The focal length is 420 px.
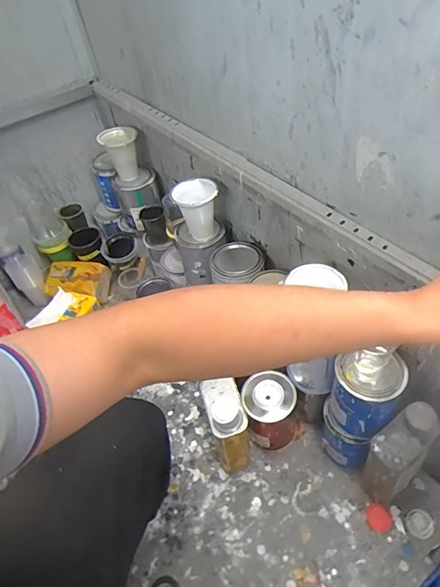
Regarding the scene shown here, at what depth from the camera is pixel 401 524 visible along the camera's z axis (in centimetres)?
72.6

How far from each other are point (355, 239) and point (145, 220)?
26.01 inches

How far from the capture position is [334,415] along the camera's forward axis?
720 millimetres

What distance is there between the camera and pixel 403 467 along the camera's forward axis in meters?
0.628

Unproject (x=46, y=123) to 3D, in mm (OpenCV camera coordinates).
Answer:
(-433, -430, 1101)

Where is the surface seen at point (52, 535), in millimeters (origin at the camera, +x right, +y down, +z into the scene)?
(-201, 293, 543)

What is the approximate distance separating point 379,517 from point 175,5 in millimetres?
968

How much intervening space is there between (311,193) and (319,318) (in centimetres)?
38.0

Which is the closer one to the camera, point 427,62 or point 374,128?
point 427,62

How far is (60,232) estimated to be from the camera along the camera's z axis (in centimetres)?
121.2

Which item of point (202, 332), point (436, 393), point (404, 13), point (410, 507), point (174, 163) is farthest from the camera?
point (174, 163)

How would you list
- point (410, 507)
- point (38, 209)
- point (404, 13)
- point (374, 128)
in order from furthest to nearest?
1. point (38, 209)
2. point (410, 507)
3. point (374, 128)
4. point (404, 13)

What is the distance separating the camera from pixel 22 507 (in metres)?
0.548

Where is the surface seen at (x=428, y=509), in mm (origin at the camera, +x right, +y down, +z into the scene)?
(380, 392, 745)

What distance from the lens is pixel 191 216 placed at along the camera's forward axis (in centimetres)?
89.4

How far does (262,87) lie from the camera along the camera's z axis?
2.028 feet

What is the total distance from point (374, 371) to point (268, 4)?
0.528 m

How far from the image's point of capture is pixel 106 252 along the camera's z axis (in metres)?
1.184

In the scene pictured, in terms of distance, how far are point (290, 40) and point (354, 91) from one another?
0.119m

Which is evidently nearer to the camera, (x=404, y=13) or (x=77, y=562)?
(x=404, y=13)

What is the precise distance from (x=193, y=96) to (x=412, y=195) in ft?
1.601

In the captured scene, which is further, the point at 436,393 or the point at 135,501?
the point at 436,393

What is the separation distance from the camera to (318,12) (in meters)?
0.467
